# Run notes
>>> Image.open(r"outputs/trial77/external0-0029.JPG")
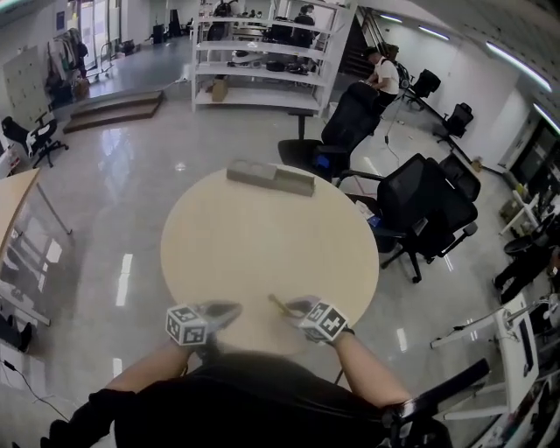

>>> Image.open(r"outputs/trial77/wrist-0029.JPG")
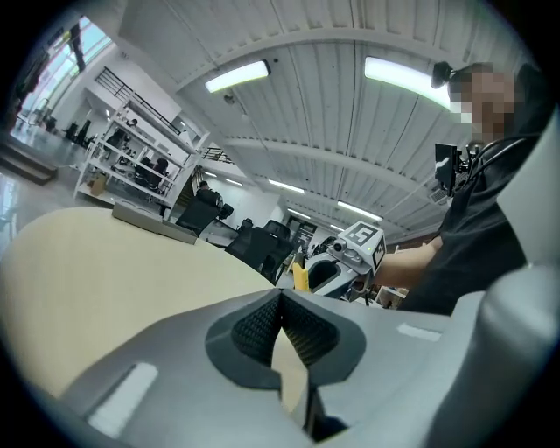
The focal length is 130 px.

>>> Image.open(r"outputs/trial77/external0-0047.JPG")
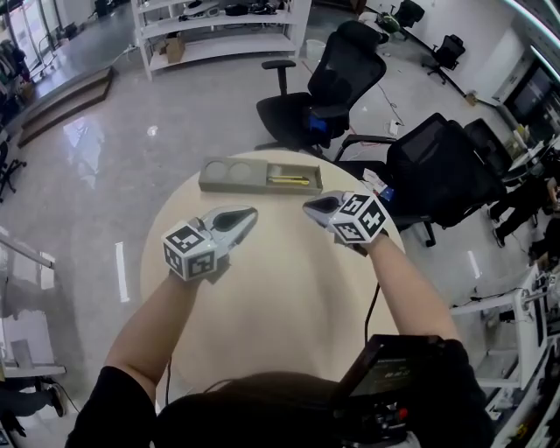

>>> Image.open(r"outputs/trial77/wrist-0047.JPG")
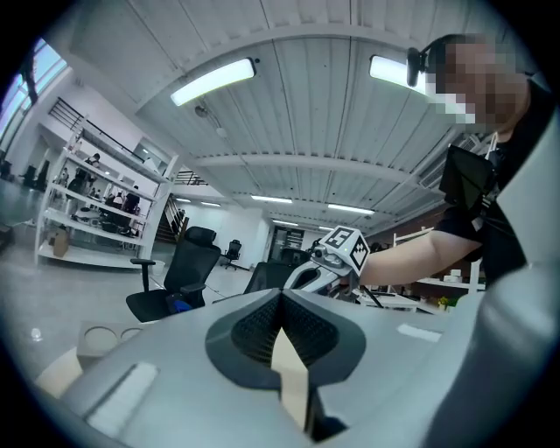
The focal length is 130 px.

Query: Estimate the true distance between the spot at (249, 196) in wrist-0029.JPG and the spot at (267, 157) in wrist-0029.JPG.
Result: Roughly 6.8 feet.
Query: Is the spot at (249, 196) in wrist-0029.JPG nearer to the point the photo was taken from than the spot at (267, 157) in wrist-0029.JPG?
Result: no
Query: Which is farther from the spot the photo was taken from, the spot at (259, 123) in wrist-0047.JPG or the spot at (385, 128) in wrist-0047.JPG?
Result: The spot at (259, 123) in wrist-0047.JPG, it's more distant.
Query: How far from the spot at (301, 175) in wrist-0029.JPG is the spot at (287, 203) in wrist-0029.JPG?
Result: Best guess: 6.2 feet.
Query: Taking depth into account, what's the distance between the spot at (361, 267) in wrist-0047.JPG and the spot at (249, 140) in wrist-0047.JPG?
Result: It's about 8.7 feet.
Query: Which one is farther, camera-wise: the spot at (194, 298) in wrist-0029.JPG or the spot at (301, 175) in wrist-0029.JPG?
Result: The spot at (301, 175) in wrist-0029.JPG is further away.
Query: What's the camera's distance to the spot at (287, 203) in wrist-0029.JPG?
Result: 18.0 feet, roughly.
